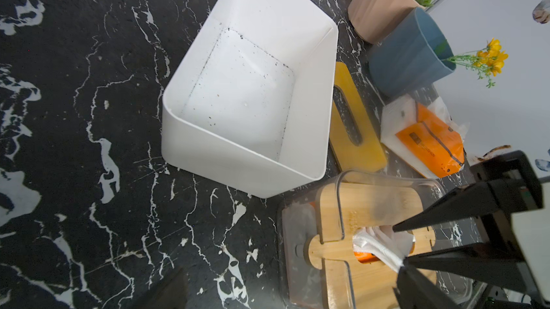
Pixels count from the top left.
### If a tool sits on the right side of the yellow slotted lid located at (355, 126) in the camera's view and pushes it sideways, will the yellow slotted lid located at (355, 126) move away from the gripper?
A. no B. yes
A. no

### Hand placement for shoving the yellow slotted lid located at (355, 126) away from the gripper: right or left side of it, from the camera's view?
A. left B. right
A. left

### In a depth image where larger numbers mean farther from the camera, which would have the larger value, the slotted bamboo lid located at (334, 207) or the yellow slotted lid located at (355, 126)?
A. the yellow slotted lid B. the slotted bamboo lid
A. the yellow slotted lid

